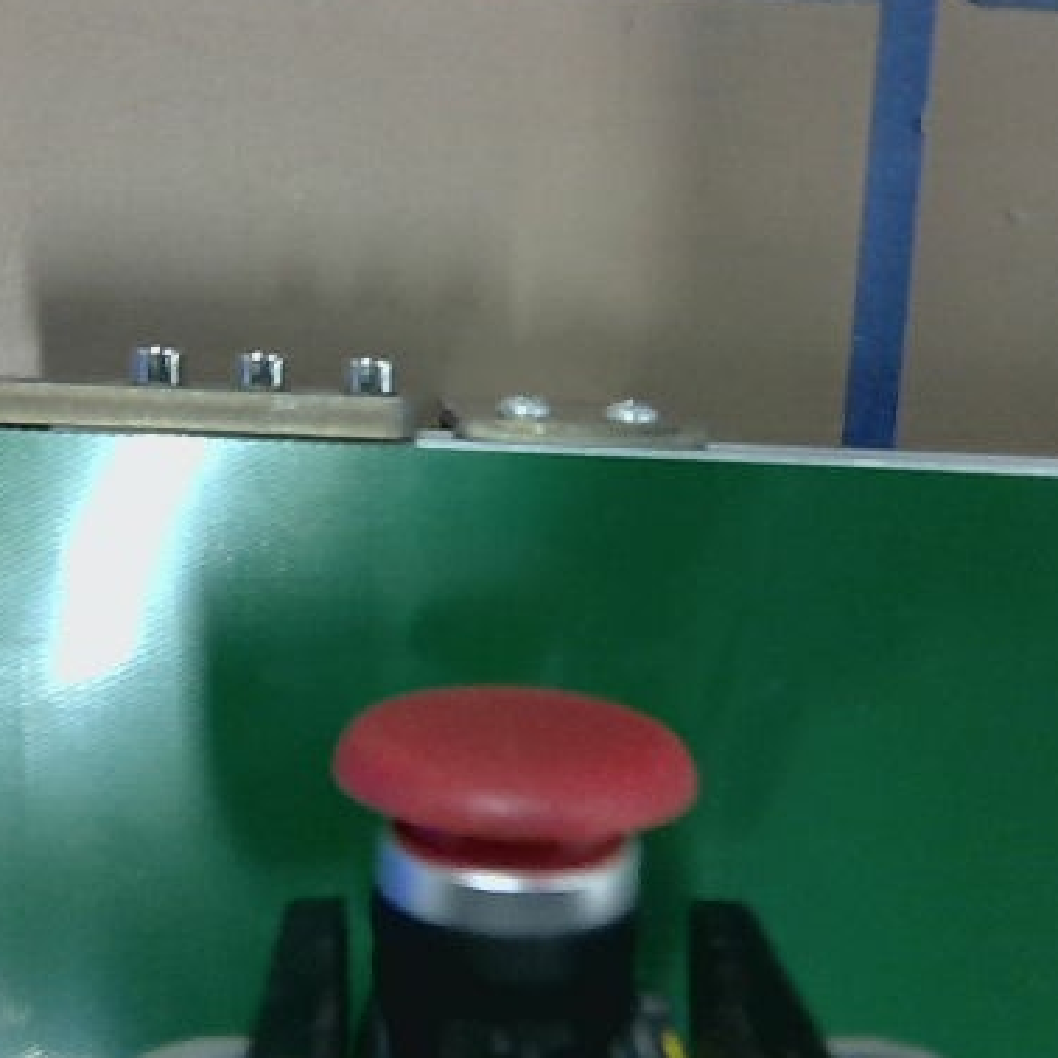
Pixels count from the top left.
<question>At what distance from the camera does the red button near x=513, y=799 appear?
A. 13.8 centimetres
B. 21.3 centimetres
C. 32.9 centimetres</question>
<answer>A</answer>
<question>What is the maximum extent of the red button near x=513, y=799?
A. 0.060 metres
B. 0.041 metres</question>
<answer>B</answer>
